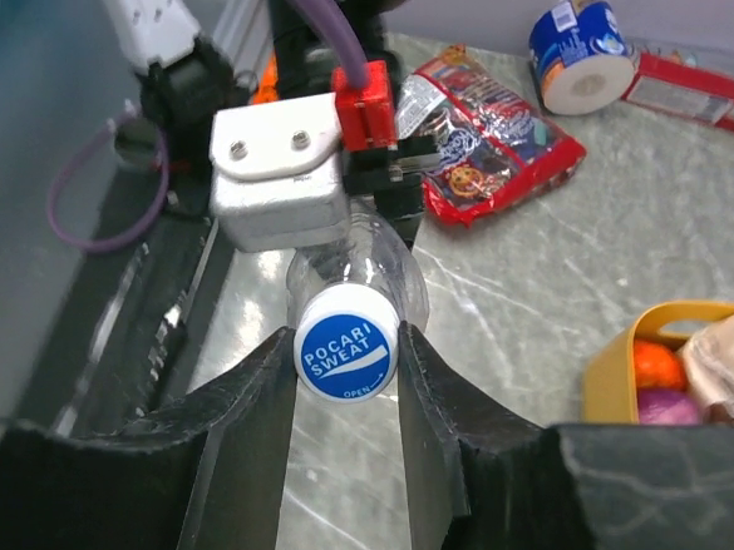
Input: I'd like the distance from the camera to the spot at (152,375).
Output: 48cm, roughly.
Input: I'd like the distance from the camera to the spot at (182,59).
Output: 45cm, roughly.
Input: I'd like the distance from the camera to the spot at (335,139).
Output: 15cm, roughly.
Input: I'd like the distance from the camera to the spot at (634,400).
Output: 38cm, roughly.
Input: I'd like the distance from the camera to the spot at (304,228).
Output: 16cm, roughly.
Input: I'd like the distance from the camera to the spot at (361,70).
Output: 13cm, roughly.
